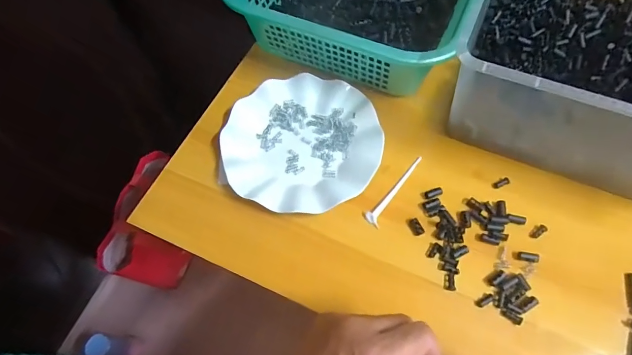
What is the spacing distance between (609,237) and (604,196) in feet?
0.155

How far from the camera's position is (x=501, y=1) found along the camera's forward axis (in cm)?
49.0

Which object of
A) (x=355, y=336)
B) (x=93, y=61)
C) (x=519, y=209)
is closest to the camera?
(x=355, y=336)

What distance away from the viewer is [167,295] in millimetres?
873

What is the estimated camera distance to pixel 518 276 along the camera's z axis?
1.228ft

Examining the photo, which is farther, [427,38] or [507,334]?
[427,38]

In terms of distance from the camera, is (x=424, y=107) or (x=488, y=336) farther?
(x=424, y=107)

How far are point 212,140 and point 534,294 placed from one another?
0.392 m

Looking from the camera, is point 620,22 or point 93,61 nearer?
point 620,22

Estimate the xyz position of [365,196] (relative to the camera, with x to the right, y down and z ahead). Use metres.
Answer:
(0.055, 0.021, 0.420)

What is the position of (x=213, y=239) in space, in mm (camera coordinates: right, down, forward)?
(-117, 70, 427)

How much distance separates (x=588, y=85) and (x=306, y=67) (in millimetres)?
359

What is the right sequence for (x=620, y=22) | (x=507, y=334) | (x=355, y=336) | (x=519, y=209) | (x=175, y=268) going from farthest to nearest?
(x=175, y=268) → (x=620, y=22) → (x=519, y=209) → (x=507, y=334) → (x=355, y=336)

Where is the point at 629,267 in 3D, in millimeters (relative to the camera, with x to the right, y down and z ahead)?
(320, 92, 383)

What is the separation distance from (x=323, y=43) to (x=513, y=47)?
0.806 feet

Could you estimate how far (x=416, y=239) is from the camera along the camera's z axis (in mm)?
401

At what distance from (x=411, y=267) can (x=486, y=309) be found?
8.0 cm

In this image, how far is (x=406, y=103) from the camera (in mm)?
490

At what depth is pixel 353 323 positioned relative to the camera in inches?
10.68

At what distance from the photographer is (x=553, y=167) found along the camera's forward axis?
1.426ft

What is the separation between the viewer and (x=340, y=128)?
0.456 m

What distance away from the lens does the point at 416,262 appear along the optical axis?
39.2cm

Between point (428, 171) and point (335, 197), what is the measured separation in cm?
11.5
